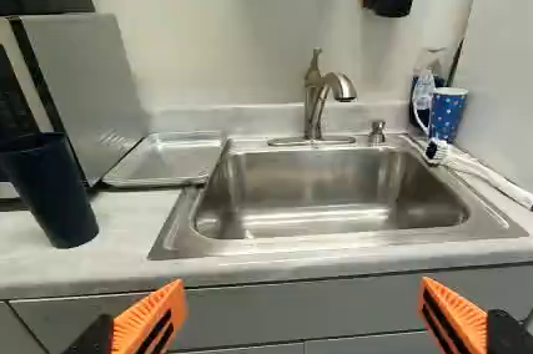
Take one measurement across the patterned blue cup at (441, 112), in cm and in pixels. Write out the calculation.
True size ≈ 8.0 cm
Endpoints: (431, 111), (461, 116)
Size in the image = √((461 - 431)² + (116 - 111)²) = 30 px
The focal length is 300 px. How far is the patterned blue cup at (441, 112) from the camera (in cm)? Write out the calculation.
Depth = focal length · true size / size in the image = 300 · 8.0 / 30 = 80.0 cm
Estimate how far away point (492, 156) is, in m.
0.731
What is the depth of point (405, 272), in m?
0.497
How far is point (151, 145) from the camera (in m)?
0.850
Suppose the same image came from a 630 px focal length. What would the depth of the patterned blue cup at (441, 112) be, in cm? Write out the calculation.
Depth = focal length · true size / size in the image = 630 · 8.0 / 30 = 168.0 cm
